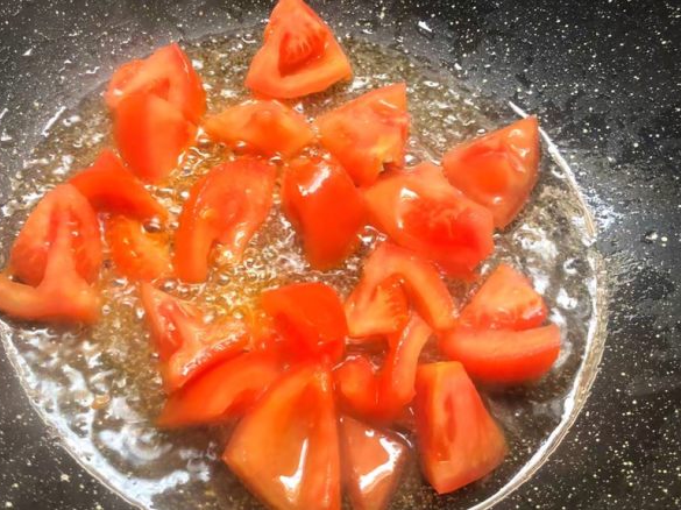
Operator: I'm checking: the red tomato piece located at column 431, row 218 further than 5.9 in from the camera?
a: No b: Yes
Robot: b: Yes
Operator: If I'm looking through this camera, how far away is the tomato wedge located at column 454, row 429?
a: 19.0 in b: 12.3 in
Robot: b: 12.3 in
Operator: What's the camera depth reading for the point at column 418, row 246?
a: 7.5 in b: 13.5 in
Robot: b: 13.5 in
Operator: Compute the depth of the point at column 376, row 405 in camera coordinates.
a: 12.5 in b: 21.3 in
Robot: a: 12.5 in
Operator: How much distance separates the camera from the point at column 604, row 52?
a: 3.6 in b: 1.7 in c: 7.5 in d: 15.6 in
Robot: d: 15.6 in
